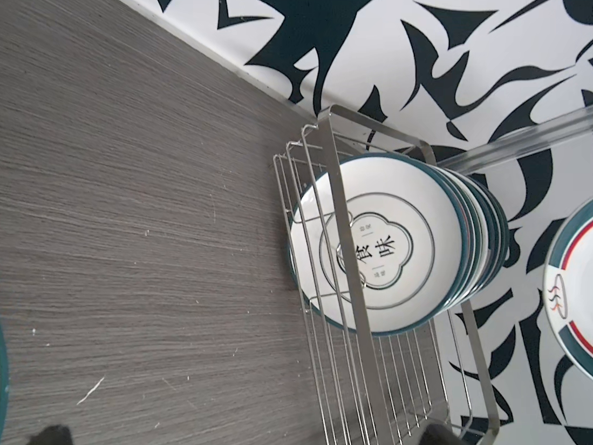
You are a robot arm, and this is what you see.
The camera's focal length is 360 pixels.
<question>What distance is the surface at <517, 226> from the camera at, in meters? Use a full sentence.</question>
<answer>The distance between the lens and the surface at <517, 226> is 0.772 m.</answer>
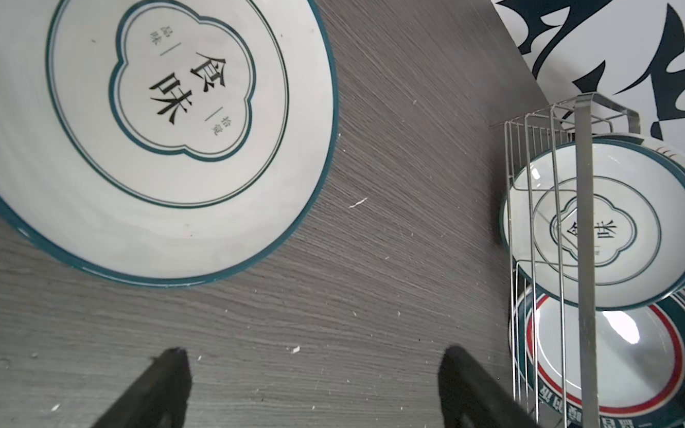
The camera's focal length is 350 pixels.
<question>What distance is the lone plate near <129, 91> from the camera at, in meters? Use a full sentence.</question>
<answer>The distance between the lens and the lone plate near <129, 91> is 0.158 m.</answer>
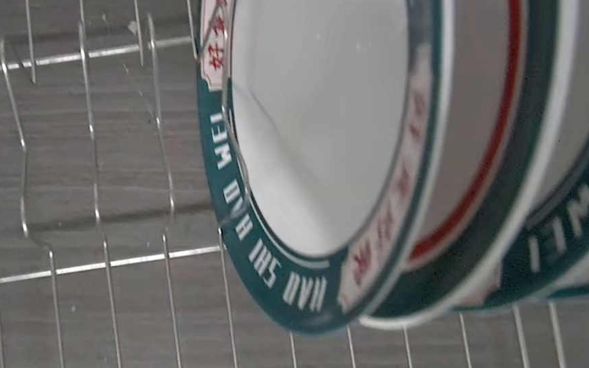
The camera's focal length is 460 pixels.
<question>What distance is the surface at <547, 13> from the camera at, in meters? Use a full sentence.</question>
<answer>The distance between the lens and the surface at <547, 13> is 0.106 m.</answer>
